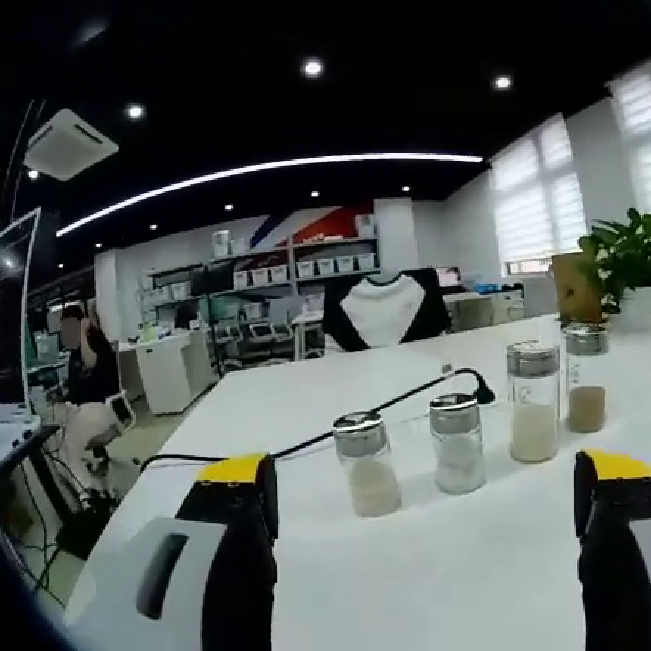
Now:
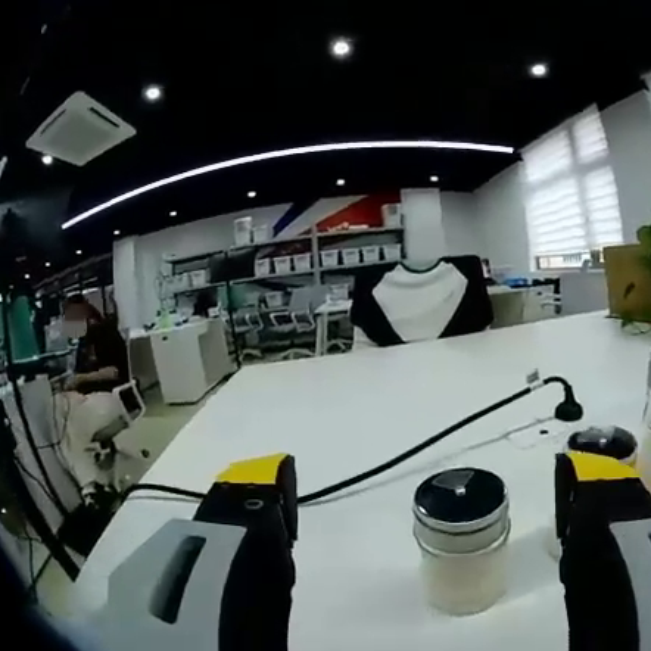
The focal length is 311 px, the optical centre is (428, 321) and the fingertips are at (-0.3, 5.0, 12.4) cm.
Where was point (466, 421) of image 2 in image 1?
[388, 404]
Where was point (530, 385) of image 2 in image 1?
[444, 374]
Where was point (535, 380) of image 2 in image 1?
[448, 371]
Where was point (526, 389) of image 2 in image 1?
[440, 378]
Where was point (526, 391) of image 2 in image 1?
[440, 379]
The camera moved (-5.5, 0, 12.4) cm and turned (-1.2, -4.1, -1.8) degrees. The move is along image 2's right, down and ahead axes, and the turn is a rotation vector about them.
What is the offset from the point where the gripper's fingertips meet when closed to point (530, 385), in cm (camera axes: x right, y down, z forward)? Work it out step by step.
Match in image 1: (444, 374)
Lens distortion: too large to triangulate
Estimated depth ≈ 32.0 cm
Right of the camera ≈ 11.1 cm
Down from the camera ≈ 6.9 cm
Offset = (right, down, depth) − fingertips = (11.1, 6.9, 32.0) − (-0.3, 5.0, 12.4) = (11.4, 1.9, 19.6) cm
Would the fingertips close on that exact spot? no
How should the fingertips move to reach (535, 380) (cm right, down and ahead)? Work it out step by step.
Match in image 1: (448, 371)
Lens distortion: too large to triangulate
Estimated depth ≈ 32.1 cm
Right of the camera ≈ 11.7 cm
Down from the camera ≈ 6.5 cm
Offset = (right, down, depth) − fingertips = (11.7, 6.5, 32.1) − (-0.3, 5.0, 12.4) = (12.0, 1.5, 19.7) cm
Would the fingertips close on that exact spot? no
